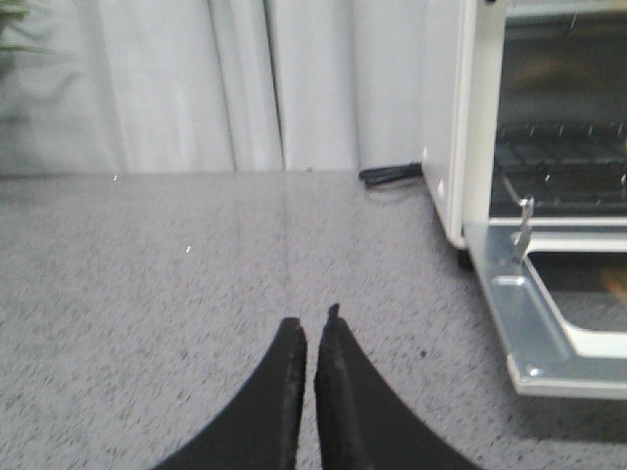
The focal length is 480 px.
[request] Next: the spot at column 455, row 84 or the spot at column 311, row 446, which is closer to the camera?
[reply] Should be the spot at column 311, row 446.
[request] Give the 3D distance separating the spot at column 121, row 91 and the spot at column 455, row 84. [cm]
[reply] 52.5 cm
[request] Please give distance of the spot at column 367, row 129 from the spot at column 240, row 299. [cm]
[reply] The distance is about 39.6 cm.
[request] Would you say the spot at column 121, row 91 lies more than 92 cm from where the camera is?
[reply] No
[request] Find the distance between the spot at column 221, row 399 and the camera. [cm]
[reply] That's 25.3 cm.
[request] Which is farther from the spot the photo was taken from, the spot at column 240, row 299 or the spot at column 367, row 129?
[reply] It would be the spot at column 367, row 129.
